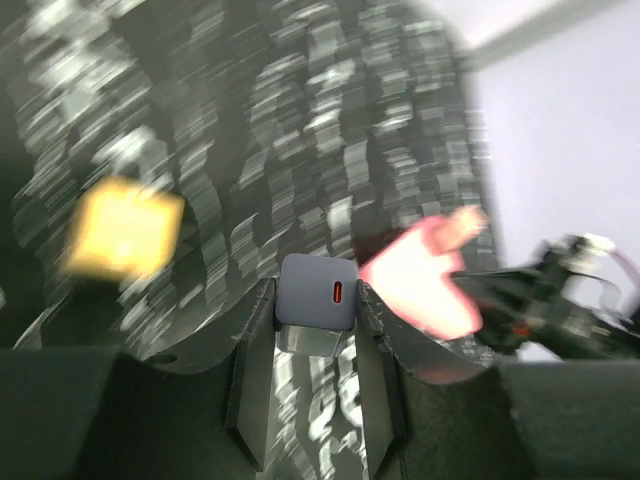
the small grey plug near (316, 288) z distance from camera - 138 millimetres
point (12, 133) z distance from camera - 207 millimetres
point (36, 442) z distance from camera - 30 millimetres
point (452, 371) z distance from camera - 67 millimetres
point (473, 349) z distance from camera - 518 millimetres
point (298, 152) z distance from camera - 359 millimetres
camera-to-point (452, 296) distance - 397 millimetres
